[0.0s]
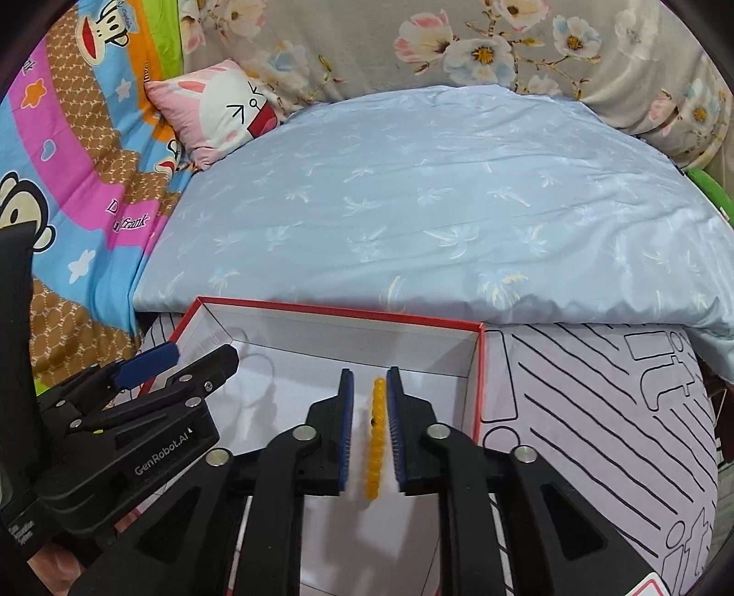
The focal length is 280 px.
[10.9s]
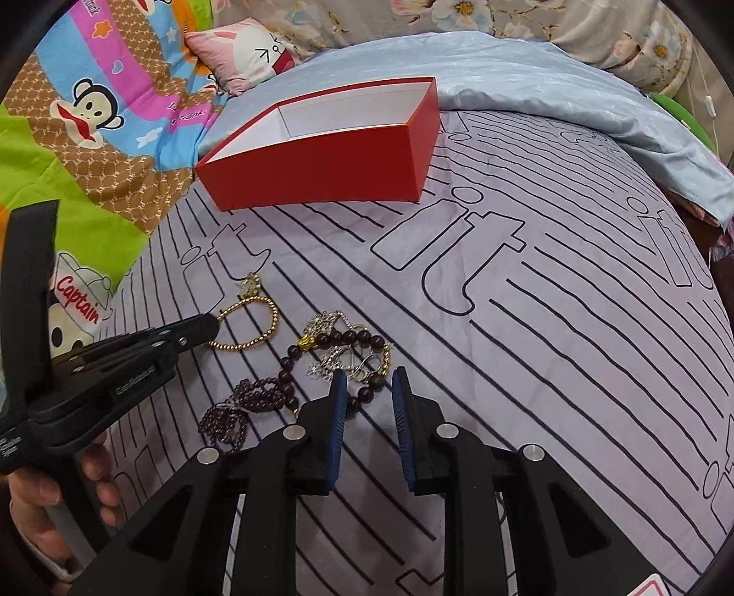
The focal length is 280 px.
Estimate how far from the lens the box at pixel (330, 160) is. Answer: 19.4 centimetres.
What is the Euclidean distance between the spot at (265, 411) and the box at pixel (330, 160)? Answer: 18.0 centimetres.
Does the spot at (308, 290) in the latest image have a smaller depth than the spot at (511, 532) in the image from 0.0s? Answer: No.
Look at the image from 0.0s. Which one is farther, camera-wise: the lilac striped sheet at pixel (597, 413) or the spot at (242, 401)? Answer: The spot at (242, 401).
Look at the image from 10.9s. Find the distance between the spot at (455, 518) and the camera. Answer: 4.6 centimetres.
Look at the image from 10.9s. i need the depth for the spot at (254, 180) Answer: 22.8 centimetres.
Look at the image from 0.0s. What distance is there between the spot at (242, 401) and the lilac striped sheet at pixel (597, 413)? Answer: 28.5 centimetres.
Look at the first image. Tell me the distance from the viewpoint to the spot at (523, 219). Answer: 24.8 centimetres.
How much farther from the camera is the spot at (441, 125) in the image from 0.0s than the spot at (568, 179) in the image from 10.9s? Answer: 29.4 centimetres.
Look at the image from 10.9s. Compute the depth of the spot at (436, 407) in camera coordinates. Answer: 9.1 centimetres.
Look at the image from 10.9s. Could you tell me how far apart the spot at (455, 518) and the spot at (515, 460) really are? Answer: 2.7 centimetres.
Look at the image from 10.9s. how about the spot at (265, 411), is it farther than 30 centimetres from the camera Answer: No.
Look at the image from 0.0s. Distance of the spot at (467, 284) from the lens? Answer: 20.9 centimetres.
